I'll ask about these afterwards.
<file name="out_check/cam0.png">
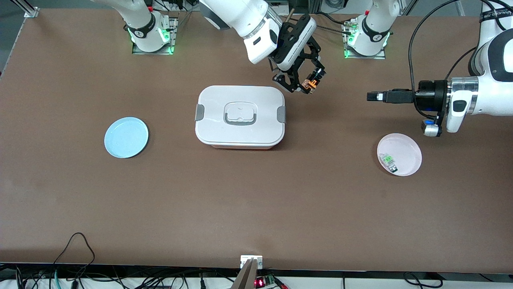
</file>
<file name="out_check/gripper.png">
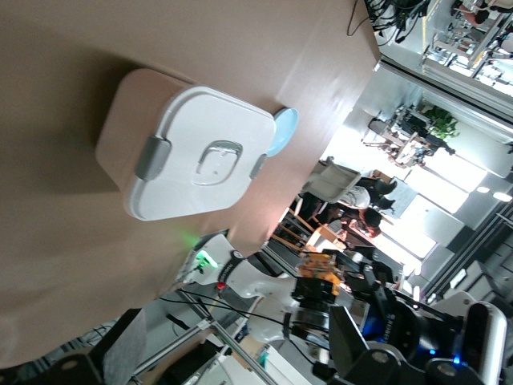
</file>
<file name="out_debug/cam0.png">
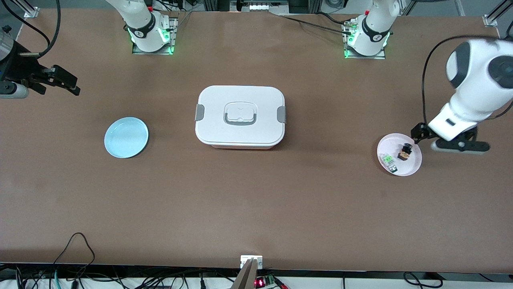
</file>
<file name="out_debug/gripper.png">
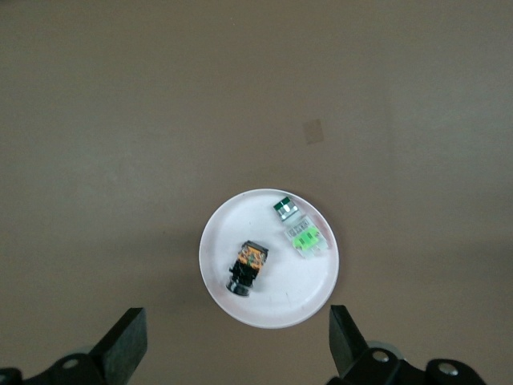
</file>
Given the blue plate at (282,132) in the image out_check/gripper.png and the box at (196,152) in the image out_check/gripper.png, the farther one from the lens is the blue plate.
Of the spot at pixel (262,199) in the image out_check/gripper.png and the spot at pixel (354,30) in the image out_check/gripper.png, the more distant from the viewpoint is the spot at pixel (262,199) in the image out_check/gripper.png.
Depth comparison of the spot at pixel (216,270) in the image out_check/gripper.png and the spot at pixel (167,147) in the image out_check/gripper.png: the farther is the spot at pixel (216,270) in the image out_check/gripper.png.
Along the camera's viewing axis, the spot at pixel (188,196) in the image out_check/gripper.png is 564 millimeters out.
